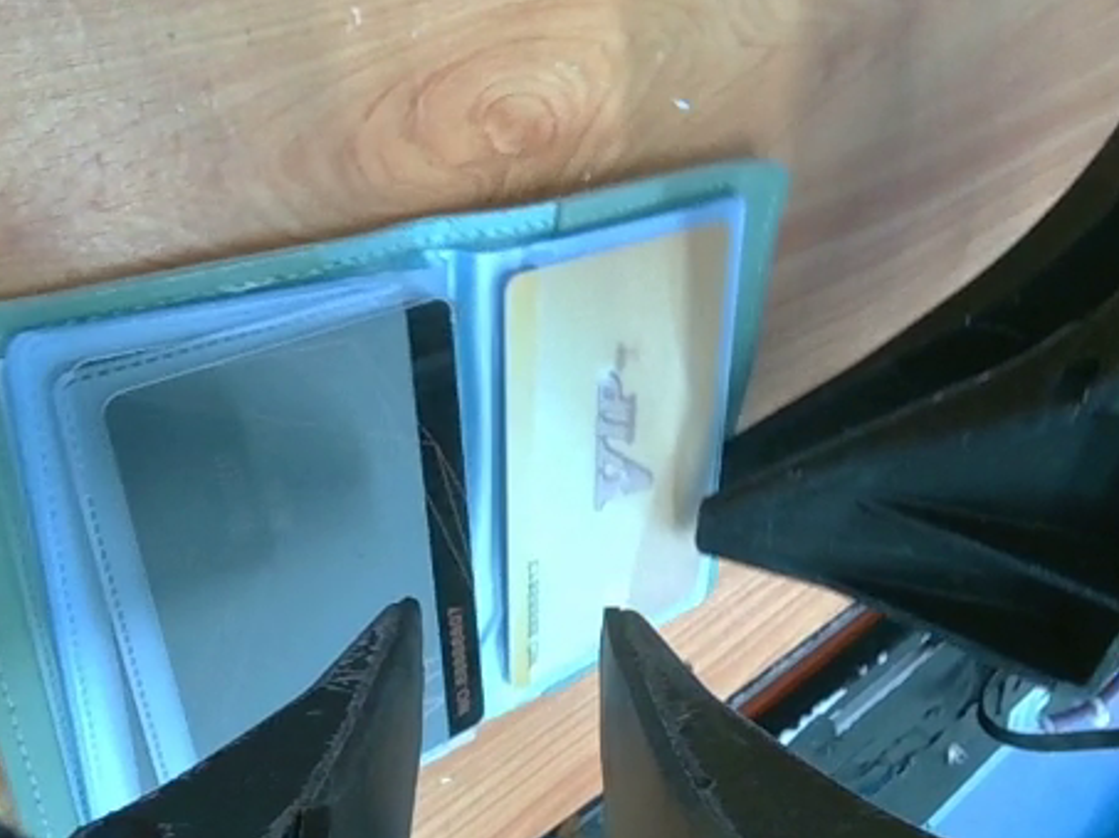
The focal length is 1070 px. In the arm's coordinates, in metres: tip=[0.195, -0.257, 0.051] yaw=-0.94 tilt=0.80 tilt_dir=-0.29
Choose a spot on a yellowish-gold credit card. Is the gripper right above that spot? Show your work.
Yellowish-gold credit card: pixel (613, 315)
Spot straight below the gripper: (369, 535)
Error right in the picture ~ 0.051 m
Error up in the picture ~ 0.028 m
Picture right, in the arm's axes = (cos(yaw), sin(yaw)) = (cos(-0.94), sin(-0.94)) = (0.590, -0.808)
Picture up, in the arm's axes = (-sin(yaw), cos(yaw)) = (0.808, 0.590)
Move = error right * picture right + error up * picture up = 0.051 * (0.590, -0.808) + 0.028 * (0.808, 0.590) = (0.053, -0.025) m
Target = tip + move = (0.195, -0.257) + (0.053, -0.025) = (0.248, -0.282) m
Length of the move = sqrt(0.053**2 + (-0.025)**2) = 0.059 m
Lined up (within 0.02 m)? 0.059 >= 0.02, so no
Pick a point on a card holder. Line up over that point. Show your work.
Card holder: pixel (228, 456)
Spot straight below the gripper: (369, 535)
Error right in the picture ~ -0.022 m
Error up in the picture ~ 0.019 m
Picture right, in the arm's axes = (cos(yaw), sin(yaw)) = (cos(-0.94), sin(-0.94)) = (0.590, -0.808)
Picture up, in the arm's axes = (-sin(yaw), cos(yaw)) = (0.808, 0.590)
Move = error right * picture right + error up * picture up = -0.022 * (0.590, -0.808) + 0.019 * (0.808, 0.590) = (0.002, 0.029) m
Target = tip + move = (0.195, -0.257) + (0.002, 0.029) = (0.197, -0.228) m
Length of the move = sqrt(0.002**2 + 0.029**2) = 0.029 m
Lined up before the move (within 0.02 m)? 0.029 >= 0.02, so no
